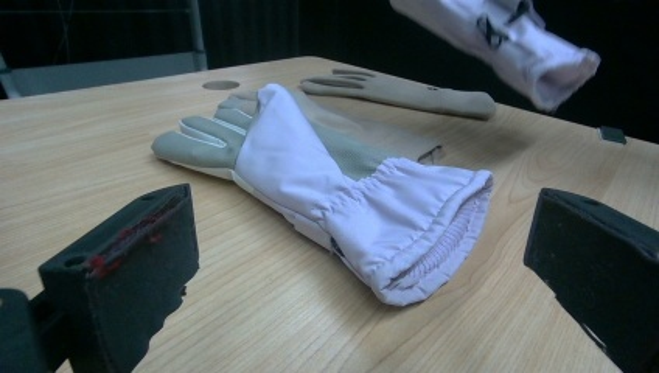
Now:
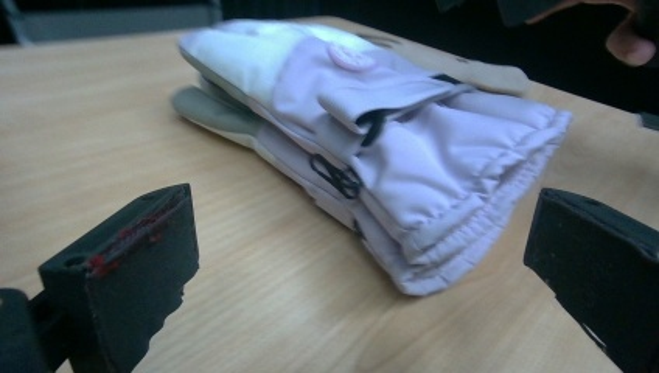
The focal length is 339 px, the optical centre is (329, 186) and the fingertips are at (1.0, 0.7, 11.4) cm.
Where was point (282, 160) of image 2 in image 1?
[260, 191]
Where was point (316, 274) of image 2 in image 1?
[301, 290]
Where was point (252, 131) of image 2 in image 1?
[232, 165]
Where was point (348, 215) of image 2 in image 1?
[326, 235]
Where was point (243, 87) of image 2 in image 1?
[224, 125]
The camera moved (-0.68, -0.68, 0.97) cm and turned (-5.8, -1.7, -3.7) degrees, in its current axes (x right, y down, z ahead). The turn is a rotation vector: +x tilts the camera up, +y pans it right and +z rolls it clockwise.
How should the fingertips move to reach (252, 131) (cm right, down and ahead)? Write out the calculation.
Same point in image 1: (232, 165)
Lens distortion: small
Without the rotation = (232, 165) rotated by (5.8, 1.7, 3.7) degrees = (244, 125)
Parallax in x = 244 - 252 = -8 px, too small to triangulate
Estimated depth ~ 21.5 cm
Right of the camera = (x - centre x) * depth / focal length = (252 - 329) * 21.5 / 339 = -4.9 cm
Down from the camera = (y - centre y) * depth / focal length = (131 - 186) * 21.5 / 339 = -3.5 cm
Offset = (right, down, depth) - fingertips = (-4.9, -3.5, 21.5) - (1.0, 0.7, 11.4) = (-5.9, -4.2, 10.1) cm
Is that point where the fingertips would close? no
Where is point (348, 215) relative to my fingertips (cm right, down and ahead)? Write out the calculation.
Same point in image 1: (326, 235)
Lens distortion: small
Without the rotation = (326, 235) rotated by (5.8, 1.7, 3.7) degrees = (334, 200)
Parallax in y = 200 - 215 = -15 px
Pixels from centre = 200 - 186 = 14 px
Depth = (focal length * move down - pixels from centre * move ahead) / parallax = (339 * (-0.68) - 14 * 0.97) / (-15) = (-230.52 - 13.58) / (-15) = -244.1 / (-15) = 16.3 cm
Right of the camera = (x - centre x) * depth / focal length = (348 - 329) * 16.3 / 339 = 0.9 cm
Down from the camera = (y - centre y) * depth / focal length = (215 - 186) * 16.3 / 339 = 1.4 cm
Offset = (right, down, depth) - fingertips = (0.9, 1.4, 16.3) - (1.0, 0.7, 11.4) = (-0.1, 0.7, 4.9) cm
Is that point where the fingertips would close? no
